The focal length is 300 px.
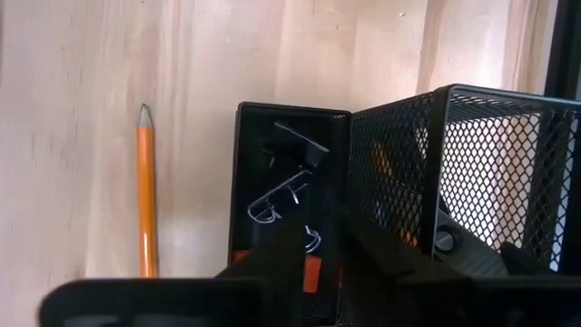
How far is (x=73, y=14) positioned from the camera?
0.141 m

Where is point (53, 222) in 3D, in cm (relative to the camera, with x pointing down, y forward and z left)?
(2.9, 14.6, 12.2)

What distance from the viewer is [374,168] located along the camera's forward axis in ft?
0.403

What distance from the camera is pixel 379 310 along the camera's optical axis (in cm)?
6.7

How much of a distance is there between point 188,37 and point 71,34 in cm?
5.5

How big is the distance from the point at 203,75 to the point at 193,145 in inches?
1.46

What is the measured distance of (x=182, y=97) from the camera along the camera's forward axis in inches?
6.02

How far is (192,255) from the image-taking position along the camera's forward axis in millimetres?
160

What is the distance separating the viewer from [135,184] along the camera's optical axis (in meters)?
0.152

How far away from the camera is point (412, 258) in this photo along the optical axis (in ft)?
0.214

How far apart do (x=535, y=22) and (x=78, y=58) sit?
0.878 ft

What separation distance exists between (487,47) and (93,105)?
229 millimetres

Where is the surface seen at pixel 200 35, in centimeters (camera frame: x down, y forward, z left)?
(-6.7, 15.2, 5.0)

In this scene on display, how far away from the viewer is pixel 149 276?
0.506 ft

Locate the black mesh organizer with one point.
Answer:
[472,173]
